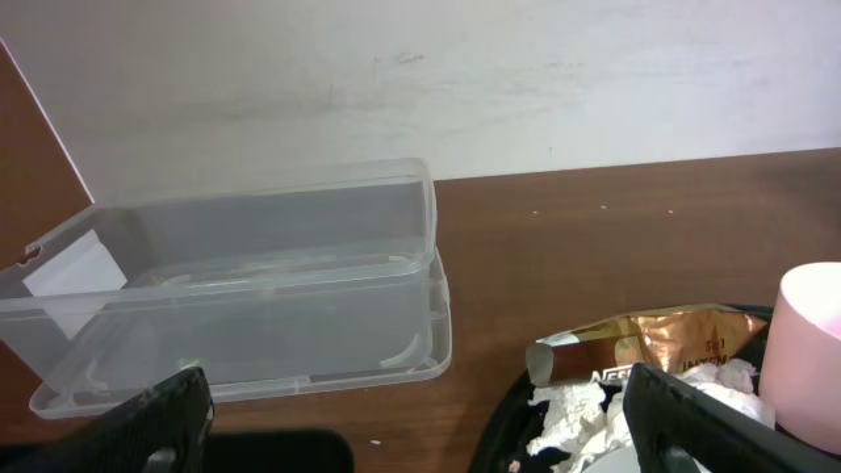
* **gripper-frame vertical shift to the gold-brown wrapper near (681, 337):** 9.9 cm down.
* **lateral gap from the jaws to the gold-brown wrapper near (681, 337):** 16.1 cm to the right.
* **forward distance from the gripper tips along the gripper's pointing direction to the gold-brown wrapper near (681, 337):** 13.9 cm.
